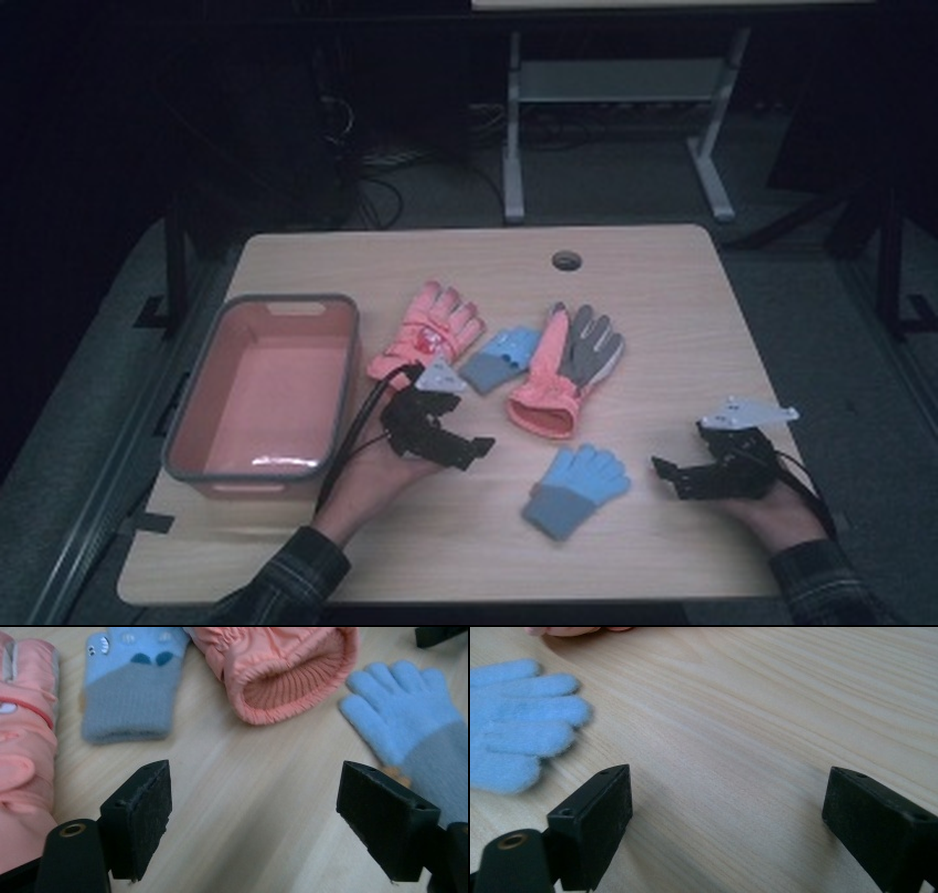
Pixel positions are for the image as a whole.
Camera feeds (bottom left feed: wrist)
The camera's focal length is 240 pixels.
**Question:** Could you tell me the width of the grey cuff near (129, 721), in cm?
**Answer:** approximately 5.4 centimeters

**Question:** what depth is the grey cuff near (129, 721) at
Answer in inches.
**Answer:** approximately 5.6 inches

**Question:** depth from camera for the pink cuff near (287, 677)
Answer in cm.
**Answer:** approximately 15.0 centimeters

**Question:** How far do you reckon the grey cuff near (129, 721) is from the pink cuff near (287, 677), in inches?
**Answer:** approximately 4.0 inches

